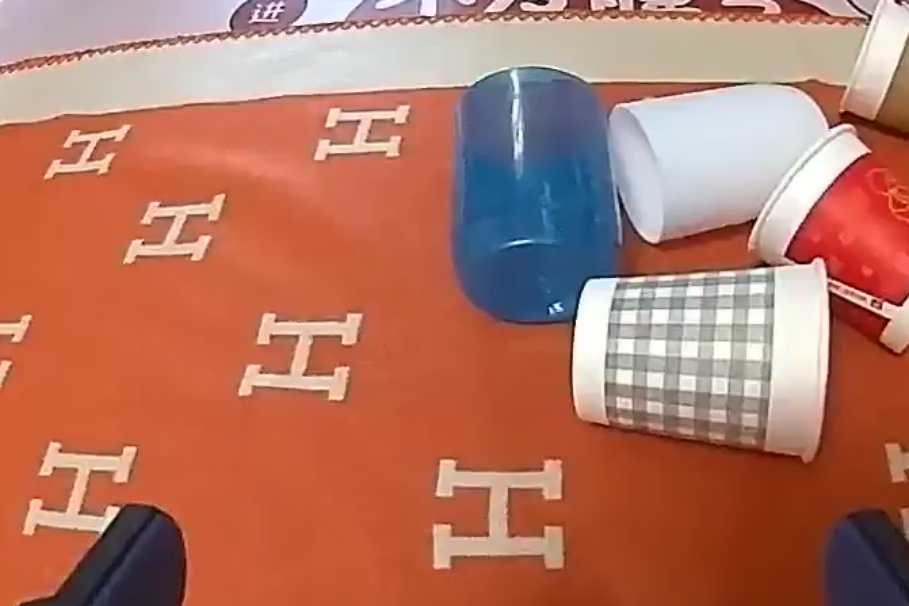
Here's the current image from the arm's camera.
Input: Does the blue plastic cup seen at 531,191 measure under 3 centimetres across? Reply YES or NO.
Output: NO
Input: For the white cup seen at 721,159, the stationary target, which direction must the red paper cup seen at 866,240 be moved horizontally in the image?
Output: left
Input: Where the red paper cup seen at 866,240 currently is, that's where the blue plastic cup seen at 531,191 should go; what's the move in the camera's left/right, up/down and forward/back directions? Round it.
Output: right by 13 centimetres, down by 2 centimetres, back by 2 centimetres
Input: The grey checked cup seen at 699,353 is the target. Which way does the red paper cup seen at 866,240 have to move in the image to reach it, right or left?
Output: left
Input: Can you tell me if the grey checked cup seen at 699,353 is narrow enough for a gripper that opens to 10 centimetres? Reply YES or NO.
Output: YES
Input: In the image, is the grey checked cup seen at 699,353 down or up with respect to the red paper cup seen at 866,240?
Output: down
